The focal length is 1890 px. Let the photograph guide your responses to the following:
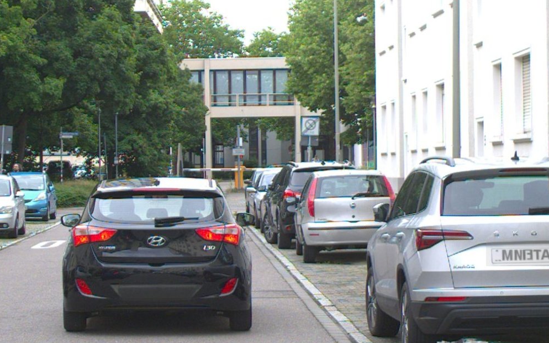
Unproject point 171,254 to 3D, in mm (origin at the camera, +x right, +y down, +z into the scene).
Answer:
(-916, 736, 16842)

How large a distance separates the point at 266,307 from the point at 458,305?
6612 mm

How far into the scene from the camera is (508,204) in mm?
14147

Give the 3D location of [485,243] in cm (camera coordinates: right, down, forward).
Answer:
(154, 53, 1394)

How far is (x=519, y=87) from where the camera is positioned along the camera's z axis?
34964 millimetres

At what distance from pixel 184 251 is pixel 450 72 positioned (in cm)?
2867

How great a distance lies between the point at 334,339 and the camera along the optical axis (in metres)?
17.0

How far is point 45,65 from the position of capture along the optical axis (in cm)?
7924

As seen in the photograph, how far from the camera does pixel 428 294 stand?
556 inches

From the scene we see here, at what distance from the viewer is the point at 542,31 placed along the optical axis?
32.5 metres

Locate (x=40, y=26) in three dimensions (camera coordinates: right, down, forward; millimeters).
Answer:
(-9483, -5868, 76618)

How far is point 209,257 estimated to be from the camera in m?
17.0

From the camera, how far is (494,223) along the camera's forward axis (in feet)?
45.6

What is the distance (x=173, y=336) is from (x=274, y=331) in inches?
42.0

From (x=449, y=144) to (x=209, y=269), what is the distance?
28.3 meters

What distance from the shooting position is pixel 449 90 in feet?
148

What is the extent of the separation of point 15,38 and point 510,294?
6557 centimetres
